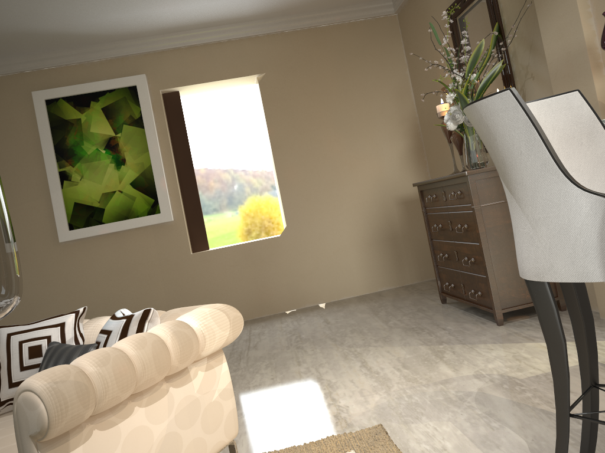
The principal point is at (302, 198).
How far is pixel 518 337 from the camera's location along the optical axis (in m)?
2.44

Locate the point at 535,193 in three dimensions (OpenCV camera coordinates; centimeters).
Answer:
(47, -1, 106)

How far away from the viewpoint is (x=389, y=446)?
160cm

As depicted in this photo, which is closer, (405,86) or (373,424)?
(373,424)

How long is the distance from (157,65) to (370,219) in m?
2.13

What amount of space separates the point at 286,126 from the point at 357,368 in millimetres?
2343

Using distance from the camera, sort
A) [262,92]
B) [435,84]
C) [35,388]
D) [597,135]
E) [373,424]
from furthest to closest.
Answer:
[262,92], [435,84], [373,424], [597,135], [35,388]

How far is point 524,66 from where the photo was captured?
9.14 feet

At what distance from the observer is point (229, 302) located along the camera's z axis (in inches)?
164

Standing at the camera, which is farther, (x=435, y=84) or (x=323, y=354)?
(x=435, y=84)

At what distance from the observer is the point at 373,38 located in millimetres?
4417

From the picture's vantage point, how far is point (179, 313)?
1.54 metres

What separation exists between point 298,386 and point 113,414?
4.26 feet

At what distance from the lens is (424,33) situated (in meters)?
3.98

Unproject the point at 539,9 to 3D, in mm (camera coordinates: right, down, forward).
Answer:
(1126, -898, 2484)

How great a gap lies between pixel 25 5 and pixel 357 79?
8.08 ft

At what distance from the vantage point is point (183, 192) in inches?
168

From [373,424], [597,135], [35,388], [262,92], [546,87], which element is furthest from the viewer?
[262,92]

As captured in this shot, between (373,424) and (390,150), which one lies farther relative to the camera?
(390,150)

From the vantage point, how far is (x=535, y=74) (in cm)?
271

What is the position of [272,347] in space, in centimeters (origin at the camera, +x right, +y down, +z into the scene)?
(-18, 90, 316)

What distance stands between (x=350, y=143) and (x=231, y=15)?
138cm

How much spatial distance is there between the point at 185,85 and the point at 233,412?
3.19m
